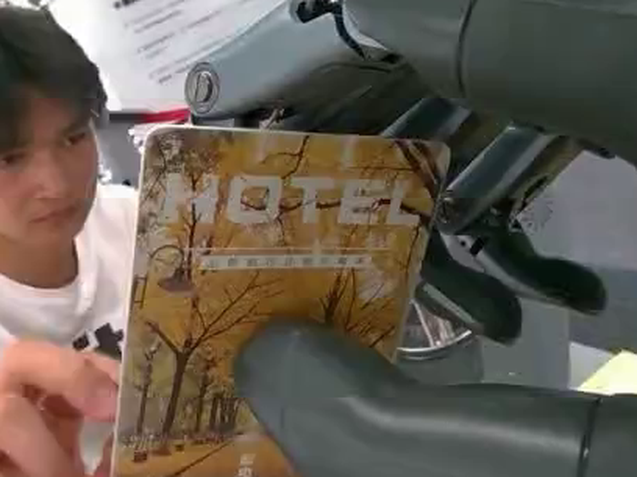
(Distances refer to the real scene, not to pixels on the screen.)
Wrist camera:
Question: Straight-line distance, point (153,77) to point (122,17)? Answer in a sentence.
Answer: The distance separating point (153,77) and point (122,17) is roughly 2.1 feet.

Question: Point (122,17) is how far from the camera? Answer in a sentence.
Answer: The camera depth at point (122,17) is 21.7 feet.

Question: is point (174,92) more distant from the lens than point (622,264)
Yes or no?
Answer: yes

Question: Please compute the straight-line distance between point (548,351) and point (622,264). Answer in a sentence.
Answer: As the crow flies, point (548,351) to point (622,264) is 2.2 feet.

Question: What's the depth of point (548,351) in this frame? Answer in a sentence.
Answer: Point (548,351) has a depth from the camera of 5.3 feet.

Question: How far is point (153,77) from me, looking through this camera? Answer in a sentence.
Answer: Measured from the camera, point (153,77) is 22.5 feet away.

